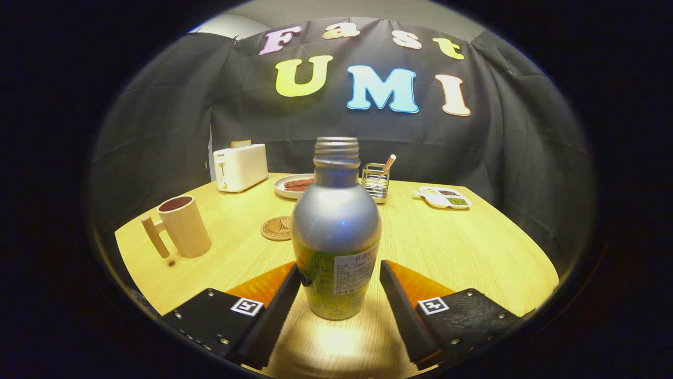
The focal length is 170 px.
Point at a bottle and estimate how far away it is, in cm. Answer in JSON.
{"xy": [335, 229], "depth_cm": 9.1}
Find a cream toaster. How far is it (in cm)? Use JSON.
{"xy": [242, 170], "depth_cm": 52.0}
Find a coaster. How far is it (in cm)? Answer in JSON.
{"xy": [276, 227], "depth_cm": 31.9}
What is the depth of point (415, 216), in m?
0.36
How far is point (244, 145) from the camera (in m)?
0.58
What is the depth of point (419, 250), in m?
0.25
